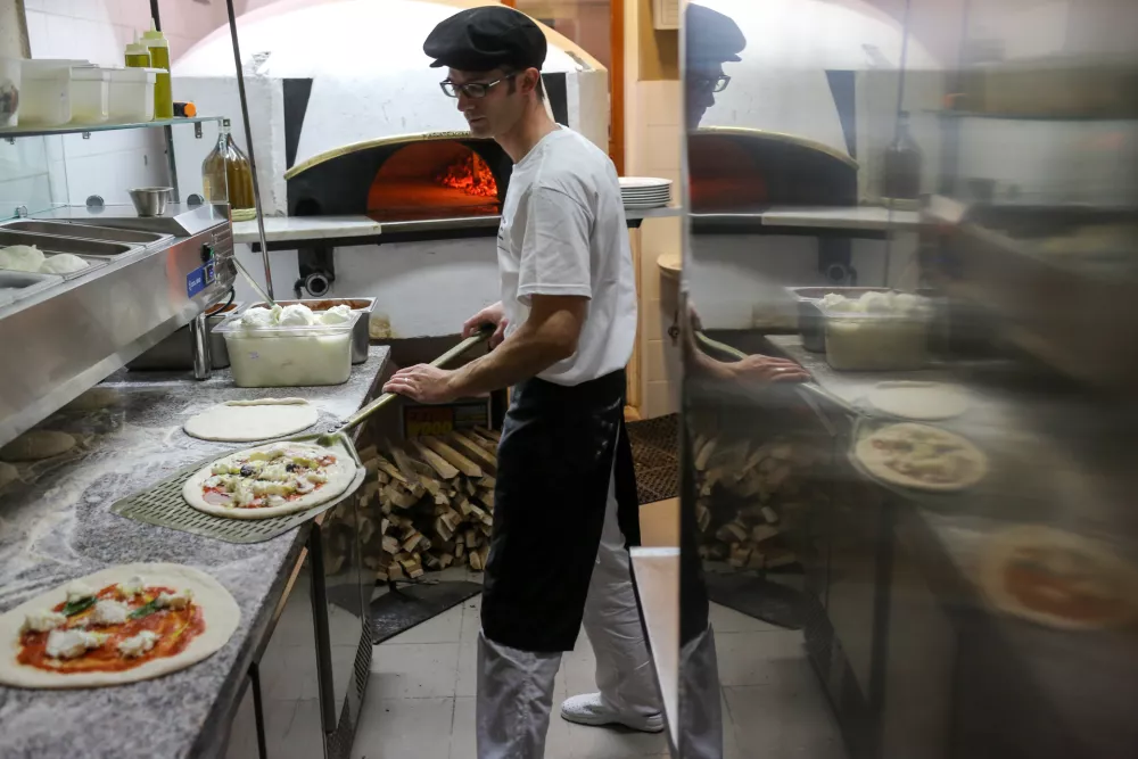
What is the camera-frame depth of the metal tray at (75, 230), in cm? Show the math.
Edge pixels: (7, 222), (160, 240)
True size across the line of sight ≈ 36.4 cm
Size in the image = √((160 − 7)² + (240 − 222)²) = 154 px
Focal length ≈ 950 px
Depth = focal length × true size / size in the image = 950 × 36.4 / 154 = 224.5 cm
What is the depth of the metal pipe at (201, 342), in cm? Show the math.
Edge pixels: (198, 314), (203, 380)
True size across the line of sight ≈ 17.9 cm
Size in the image = √((203 − 198)² + (380 − 314)²) = 66 px
Depth = focal length × true size / size in the image = 950 × 17.9 / 66 = 257.7 cm
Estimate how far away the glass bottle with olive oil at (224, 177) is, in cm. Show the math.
Edge pixels: (226, 121), (237, 221)
True size across the line of sight ≈ 33.2 cm
Size in the image = √((237 − 226)² + (221 − 121)²) = 101 px
Depth = focal length × true size / size in the image = 950 × 33.2 / 101 = 312.3 cm
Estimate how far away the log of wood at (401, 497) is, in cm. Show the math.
Edge pixels: (381, 487), (413, 505)
True size across the line of sight ≈ 13.1 cm
Size in the image = √((413 − 381)² + (505 − 487)²) = 37 px
Depth = focal length × true size / size in the image = 950 × 13.1 / 37 = 336.4 cm
